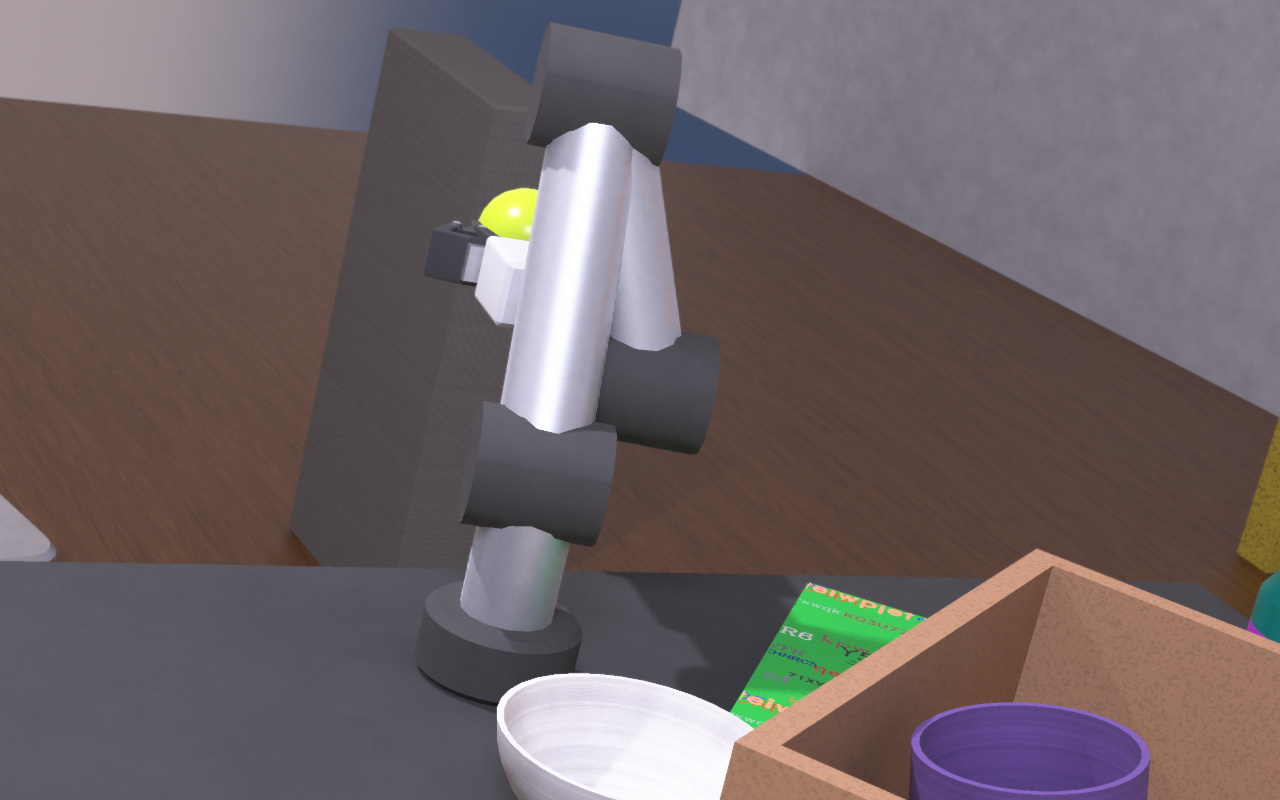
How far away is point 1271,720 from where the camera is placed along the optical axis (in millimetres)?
1235

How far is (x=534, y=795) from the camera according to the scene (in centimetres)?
126.2

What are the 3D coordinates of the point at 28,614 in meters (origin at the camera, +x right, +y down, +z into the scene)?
(-0.289, 0.101, 1.394)

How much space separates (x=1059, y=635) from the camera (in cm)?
127.3

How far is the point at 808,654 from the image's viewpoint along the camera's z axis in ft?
4.868

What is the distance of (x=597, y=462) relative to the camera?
54.76 inches

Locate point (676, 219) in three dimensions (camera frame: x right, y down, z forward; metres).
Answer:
(0.072, -0.356, 5.827)

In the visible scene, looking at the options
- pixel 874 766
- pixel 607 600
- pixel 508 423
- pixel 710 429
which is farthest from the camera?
pixel 710 429

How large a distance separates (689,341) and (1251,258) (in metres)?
4.209

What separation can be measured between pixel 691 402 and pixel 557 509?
0.094 m

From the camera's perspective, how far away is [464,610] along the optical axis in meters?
1.425

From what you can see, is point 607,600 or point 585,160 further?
point 607,600

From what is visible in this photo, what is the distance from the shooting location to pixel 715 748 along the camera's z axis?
134.7 cm

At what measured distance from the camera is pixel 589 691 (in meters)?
1.353

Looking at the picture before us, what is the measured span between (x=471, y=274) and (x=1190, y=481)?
350.9 cm

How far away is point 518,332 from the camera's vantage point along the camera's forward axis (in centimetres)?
141.2

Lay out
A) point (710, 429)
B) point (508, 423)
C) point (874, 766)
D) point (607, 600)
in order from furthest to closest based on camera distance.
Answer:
point (710, 429)
point (607, 600)
point (508, 423)
point (874, 766)

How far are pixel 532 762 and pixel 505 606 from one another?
0.167 metres

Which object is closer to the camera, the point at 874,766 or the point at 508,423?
the point at 874,766

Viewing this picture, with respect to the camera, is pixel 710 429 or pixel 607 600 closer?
pixel 607 600

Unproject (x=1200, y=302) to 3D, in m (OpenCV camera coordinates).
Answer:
(1.063, -0.185, 5.599)

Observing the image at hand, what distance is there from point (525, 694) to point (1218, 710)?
1.006ft

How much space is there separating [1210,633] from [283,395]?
321.4 centimetres
